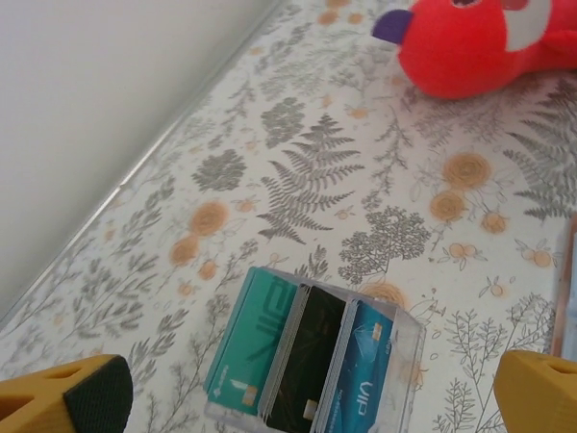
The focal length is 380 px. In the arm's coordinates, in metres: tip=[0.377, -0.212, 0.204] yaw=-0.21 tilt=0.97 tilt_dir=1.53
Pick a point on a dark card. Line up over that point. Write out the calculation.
Dark card: at (304, 375)
Going straight down, the gripper lands at: (382, 414)
Offset right in the picture ≈ -0.042 m
Offset up in the picture ≈ 0.021 m
Picture right, in the arm's axes = (cos(yaw), sin(yaw)) = (cos(-0.21), sin(-0.21)) = (0.978, -0.208)
Picture up, in the arm's axes = (-sin(yaw), cos(yaw)) = (0.208, 0.978)
Move = offset right * picture right + offset up * picture up = -0.042 * (0.978, -0.208) + 0.021 * (0.208, 0.978) = (-0.037, 0.029) m
Target = tip + move = (0.377, -0.212) + (-0.037, 0.029) = (0.340, -0.183) m
Length of the move = sqrt((-0.037)^2 + 0.029^2) = 0.047 m
Already lined up (within 0.02 m)? 0.047 >= 0.02, so no
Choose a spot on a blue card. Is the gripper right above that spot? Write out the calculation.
Blue card: at (351, 419)
Going straight down, the gripper lands at: (382, 414)
Offset right in the picture ≈ -0.017 m
Offset up in the picture ≈ -0.004 m
Picture right, in the arm's axes = (cos(yaw), sin(yaw)) = (cos(-0.21), sin(-0.21)) = (0.978, -0.208)
Picture up, in the arm's axes = (-sin(yaw), cos(yaw)) = (0.208, 0.978)
Move = offset right * picture right + offset up * picture up = -0.017 * (0.978, -0.208) + (-0.004) * (0.208, 0.978) = (-0.017, 0.000) m
Target = tip + move = (0.377, -0.212) + (-0.017, 0.000) = (0.360, -0.212) m
Length of the move = sqrt((-0.017)^2 + 0.000^2) = 0.017 m
Lined up (within 0.02 m)? 0.017 < 0.02, so yes
